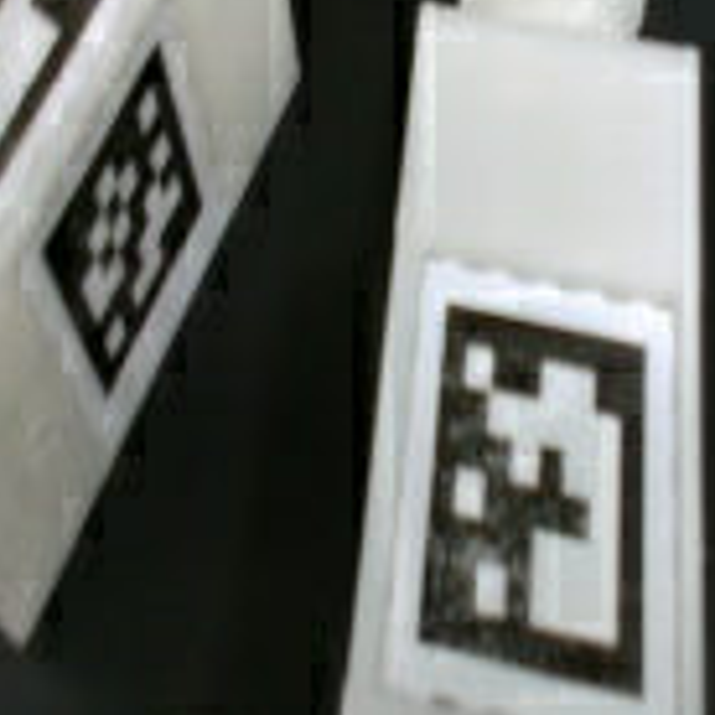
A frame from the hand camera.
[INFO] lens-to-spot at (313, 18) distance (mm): 132
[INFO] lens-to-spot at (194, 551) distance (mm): 109
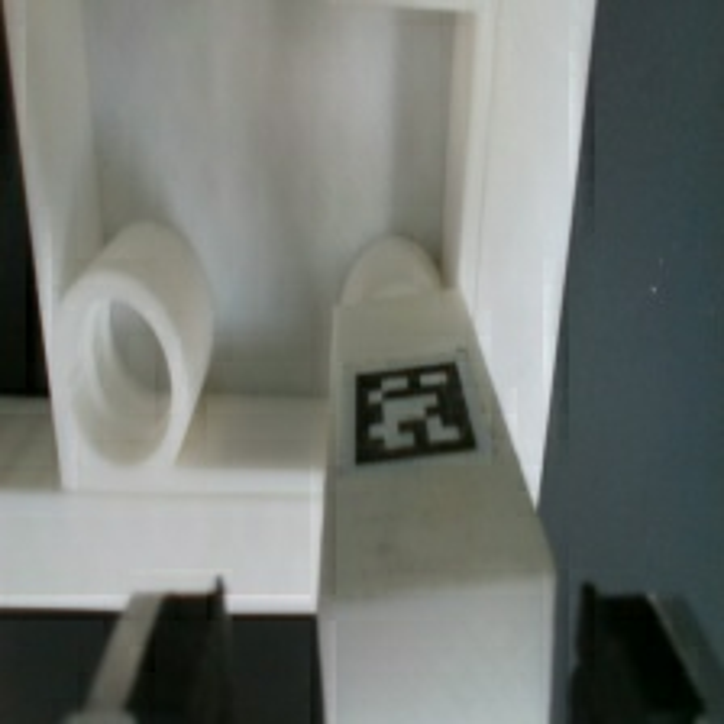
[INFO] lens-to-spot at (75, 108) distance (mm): 129
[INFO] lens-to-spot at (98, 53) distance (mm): 133
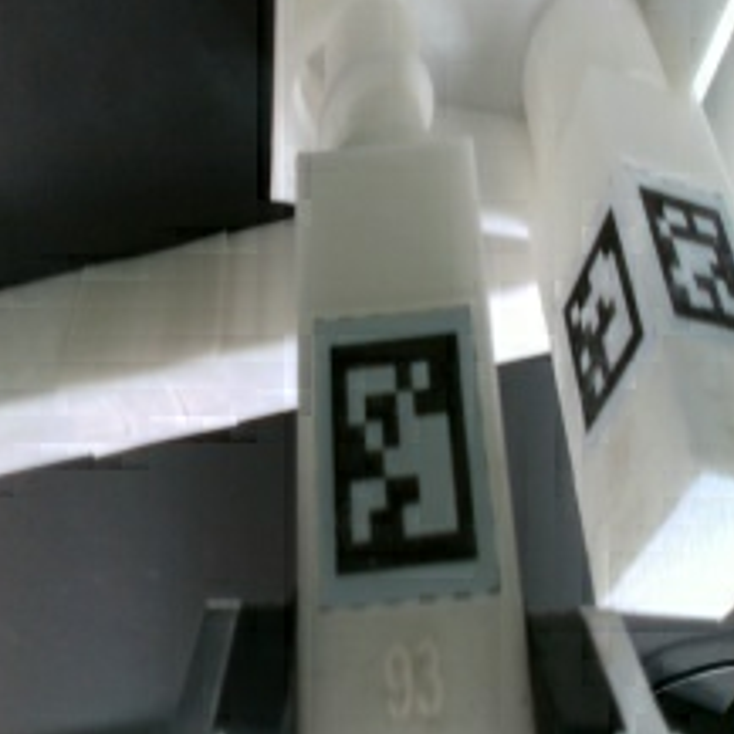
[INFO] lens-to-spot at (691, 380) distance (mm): 95
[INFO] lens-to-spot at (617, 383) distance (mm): 107
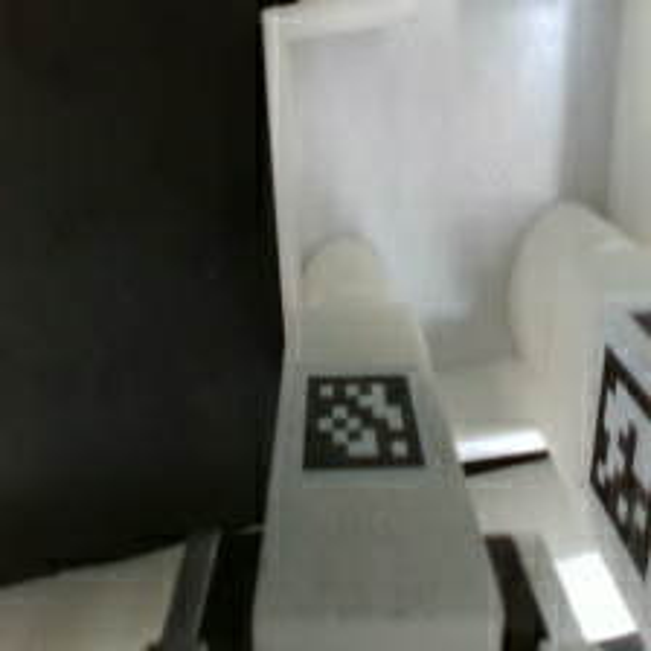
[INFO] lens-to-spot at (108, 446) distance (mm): 158
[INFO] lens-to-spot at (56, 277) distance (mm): 145
